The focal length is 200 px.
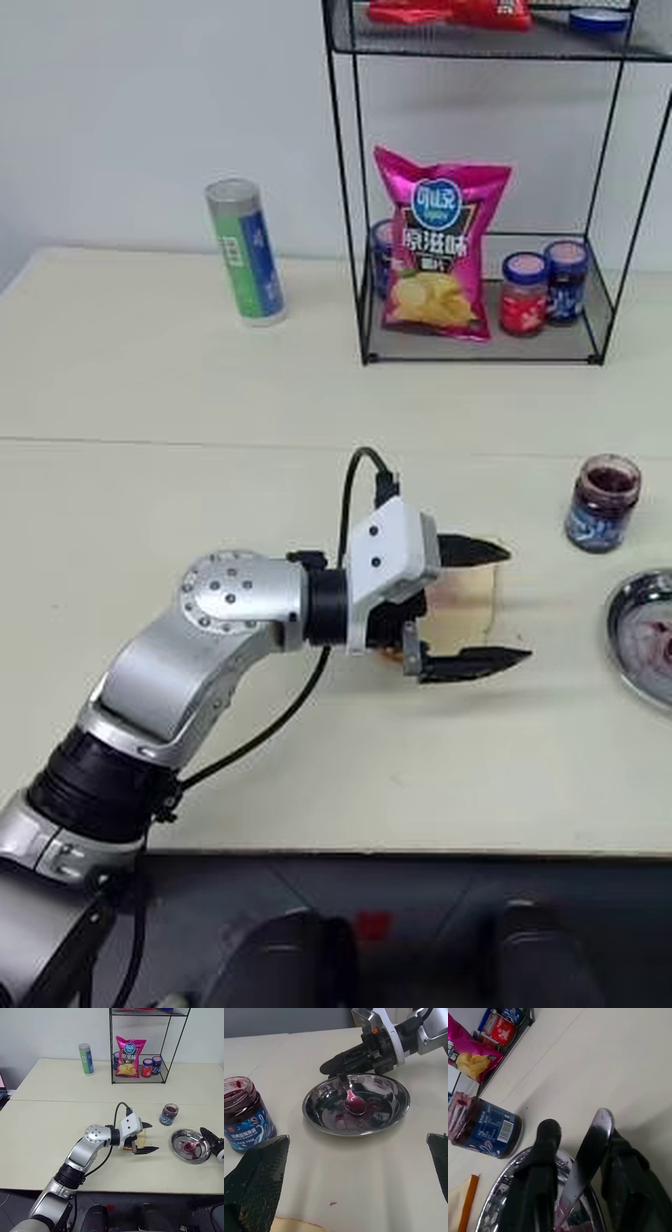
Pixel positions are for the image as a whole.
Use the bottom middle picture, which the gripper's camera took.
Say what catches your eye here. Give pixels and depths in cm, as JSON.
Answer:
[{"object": "steel plate", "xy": [394, 1109], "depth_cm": 25.7}, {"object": "spoon", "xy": [352, 1097], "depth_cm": 27.4}]

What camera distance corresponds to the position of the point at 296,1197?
0.191 m

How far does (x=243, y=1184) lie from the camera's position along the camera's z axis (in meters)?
0.061

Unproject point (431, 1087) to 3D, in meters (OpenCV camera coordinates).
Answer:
(0.139, -0.048, 0.293)

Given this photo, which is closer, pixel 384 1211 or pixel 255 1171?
pixel 255 1171

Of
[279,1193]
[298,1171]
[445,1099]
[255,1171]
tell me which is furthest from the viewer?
[445,1099]

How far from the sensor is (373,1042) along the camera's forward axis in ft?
0.919

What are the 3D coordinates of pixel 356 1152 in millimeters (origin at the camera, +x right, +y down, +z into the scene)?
(23, 37, 222)

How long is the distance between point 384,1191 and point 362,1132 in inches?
2.45

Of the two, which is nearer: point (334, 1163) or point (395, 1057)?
point (334, 1163)

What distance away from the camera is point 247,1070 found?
44.4 centimetres

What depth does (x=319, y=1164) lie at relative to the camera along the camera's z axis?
0.714 ft

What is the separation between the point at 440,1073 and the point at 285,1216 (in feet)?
0.983

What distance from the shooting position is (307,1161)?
223mm

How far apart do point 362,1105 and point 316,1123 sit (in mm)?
72

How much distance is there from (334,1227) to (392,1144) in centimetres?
10.8

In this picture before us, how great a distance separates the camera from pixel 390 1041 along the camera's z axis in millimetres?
272

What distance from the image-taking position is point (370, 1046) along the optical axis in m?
0.283
